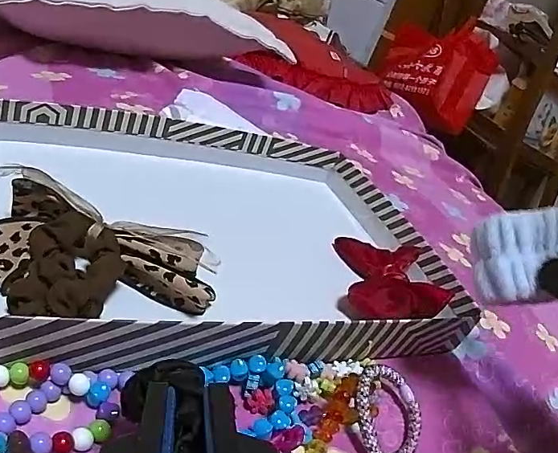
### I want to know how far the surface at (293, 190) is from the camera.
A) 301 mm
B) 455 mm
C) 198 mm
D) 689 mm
B

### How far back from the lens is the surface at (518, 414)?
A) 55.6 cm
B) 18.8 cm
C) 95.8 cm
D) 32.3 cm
D

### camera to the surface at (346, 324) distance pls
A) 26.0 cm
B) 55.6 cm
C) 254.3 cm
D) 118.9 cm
A

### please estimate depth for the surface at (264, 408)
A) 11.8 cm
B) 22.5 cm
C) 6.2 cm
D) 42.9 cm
B

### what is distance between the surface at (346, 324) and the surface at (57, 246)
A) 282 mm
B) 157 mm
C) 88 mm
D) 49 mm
B

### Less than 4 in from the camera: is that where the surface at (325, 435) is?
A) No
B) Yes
A

